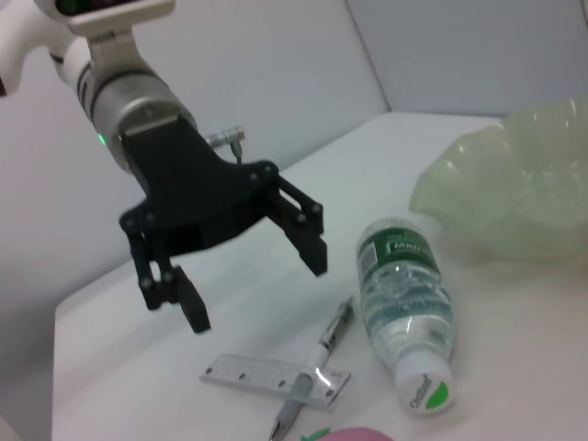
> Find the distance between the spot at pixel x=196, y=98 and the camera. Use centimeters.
Approximately 82.8 cm.
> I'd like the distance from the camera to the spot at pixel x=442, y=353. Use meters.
0.328 m from the camera.
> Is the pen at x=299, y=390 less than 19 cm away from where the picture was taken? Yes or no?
no
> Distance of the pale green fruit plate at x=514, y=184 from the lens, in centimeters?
50.9 cm from the camera.
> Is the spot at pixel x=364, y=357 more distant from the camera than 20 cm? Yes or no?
yes
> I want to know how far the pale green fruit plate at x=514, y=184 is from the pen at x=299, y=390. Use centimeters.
Best guess: 27.6 cm.
